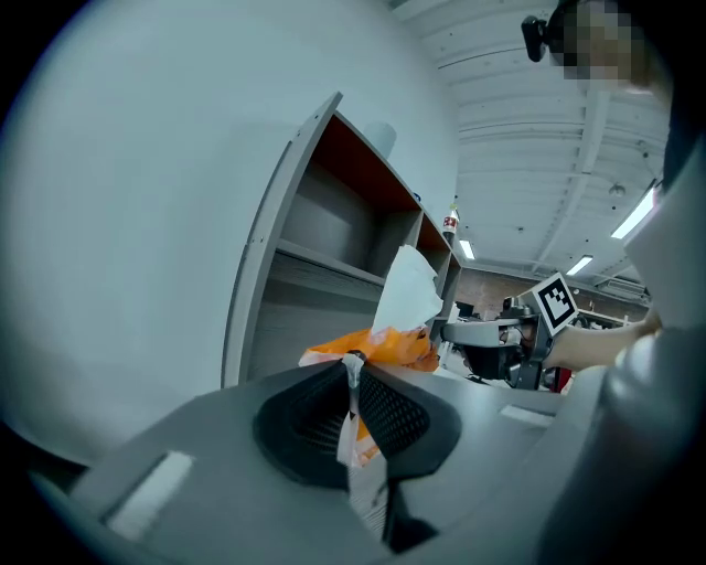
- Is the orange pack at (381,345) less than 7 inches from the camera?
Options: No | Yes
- Yes
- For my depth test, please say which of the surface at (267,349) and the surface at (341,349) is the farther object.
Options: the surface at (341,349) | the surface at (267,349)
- the surface at (267,349)
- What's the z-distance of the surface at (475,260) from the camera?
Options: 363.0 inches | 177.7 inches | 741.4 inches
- 177.7 inches
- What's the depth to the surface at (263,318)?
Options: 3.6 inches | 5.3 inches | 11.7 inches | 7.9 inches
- 11.7 inches
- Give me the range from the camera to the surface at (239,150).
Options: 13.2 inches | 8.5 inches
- 8.5 inches
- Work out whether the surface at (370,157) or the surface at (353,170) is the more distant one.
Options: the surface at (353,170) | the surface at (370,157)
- the surface at (353,170)
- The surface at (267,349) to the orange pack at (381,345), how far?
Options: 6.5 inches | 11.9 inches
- 11.9 inches
